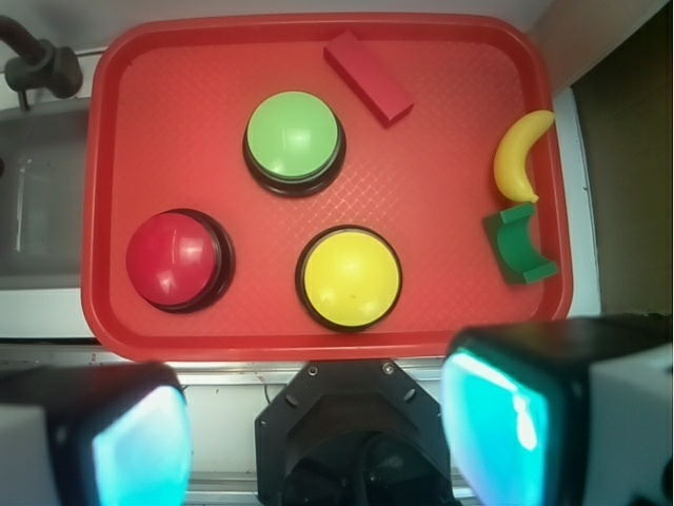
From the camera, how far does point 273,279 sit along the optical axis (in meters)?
0.29

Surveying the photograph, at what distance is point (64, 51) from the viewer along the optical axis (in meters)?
0.29

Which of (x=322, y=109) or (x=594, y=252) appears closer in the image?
(x=322, y=109)

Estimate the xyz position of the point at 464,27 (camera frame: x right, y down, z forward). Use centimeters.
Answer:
(13.2, -21.0, 30.1)

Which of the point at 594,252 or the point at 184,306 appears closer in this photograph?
the point at 184,306

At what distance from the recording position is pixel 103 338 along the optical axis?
10.60 inches

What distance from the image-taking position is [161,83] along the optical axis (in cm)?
29.6

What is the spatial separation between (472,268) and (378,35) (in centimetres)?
22.3

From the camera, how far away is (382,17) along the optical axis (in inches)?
11.68

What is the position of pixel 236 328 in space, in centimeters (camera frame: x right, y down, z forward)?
(-6.8, 5.7, 28.3)

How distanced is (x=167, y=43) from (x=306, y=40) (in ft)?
0.41

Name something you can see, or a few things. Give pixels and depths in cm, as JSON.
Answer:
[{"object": "green arch block", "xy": [517, 245], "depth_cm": 28.1}, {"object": "small yellow toy banana", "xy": [521, 154], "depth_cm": 27.7}, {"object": "yellow button", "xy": [350, 277], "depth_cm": 25.5}]

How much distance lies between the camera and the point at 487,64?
309mm

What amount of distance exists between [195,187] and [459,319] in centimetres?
24.8

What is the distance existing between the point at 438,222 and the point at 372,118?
10.7 centimetres

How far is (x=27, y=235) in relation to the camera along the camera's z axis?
0.952 feet

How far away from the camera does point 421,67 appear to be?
30.5cm
